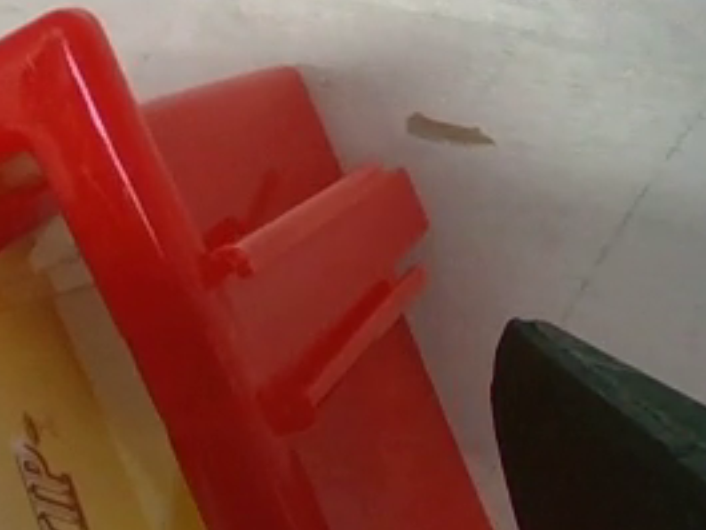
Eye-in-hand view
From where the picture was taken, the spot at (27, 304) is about 7.2 inches away.
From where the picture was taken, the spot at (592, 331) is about 6.8 inches away.
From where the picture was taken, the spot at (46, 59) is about 3.9 inches away.
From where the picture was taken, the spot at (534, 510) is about 5.5 inches away.
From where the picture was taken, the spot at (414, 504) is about 5.9 inches away.
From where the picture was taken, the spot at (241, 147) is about 5.8 inches away.
